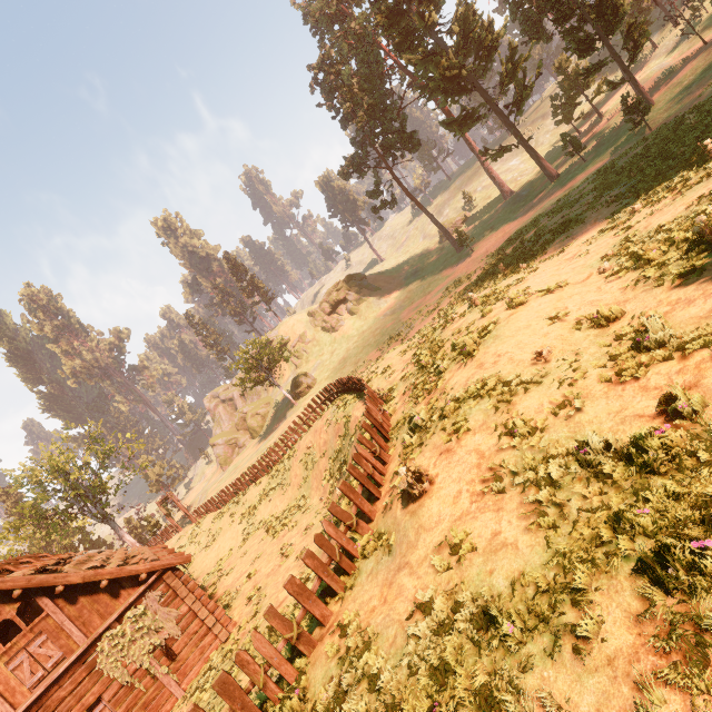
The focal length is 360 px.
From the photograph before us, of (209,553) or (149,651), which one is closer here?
(149,651)

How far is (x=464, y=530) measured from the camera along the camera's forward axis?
6.18 m

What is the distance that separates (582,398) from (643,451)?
1825mm

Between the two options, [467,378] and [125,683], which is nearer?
[467,378]

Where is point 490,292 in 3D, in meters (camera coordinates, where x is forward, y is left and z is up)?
(16.48, -6.21, 2.96)

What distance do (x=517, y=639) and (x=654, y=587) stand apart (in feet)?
5.39

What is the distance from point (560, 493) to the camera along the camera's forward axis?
560 cm

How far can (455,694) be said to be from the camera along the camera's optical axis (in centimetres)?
431

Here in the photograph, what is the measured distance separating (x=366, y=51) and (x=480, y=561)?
2322 inches

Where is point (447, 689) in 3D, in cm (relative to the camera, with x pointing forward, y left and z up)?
(438, -113, -410)

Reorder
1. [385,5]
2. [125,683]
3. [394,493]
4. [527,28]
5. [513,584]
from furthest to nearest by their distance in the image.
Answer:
[385,5] → [527,28] → [125,683] → [394,493] → [513,584]

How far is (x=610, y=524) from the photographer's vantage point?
4.74 m

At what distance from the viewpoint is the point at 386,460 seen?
35.0ft

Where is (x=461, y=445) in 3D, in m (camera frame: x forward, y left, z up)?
(8.04, -2.37, -2.02)

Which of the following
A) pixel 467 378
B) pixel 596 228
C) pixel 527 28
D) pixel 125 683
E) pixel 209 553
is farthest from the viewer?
pixel 527 28

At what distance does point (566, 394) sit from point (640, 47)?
128ft

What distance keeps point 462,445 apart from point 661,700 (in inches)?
195

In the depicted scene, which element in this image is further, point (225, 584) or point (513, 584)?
point (225, 584)

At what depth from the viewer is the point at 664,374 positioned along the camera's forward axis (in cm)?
618

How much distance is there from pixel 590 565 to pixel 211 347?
76402 mm

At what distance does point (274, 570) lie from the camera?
1571cm

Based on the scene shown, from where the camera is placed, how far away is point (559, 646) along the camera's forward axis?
13.0 ft

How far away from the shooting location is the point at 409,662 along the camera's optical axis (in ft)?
16.5
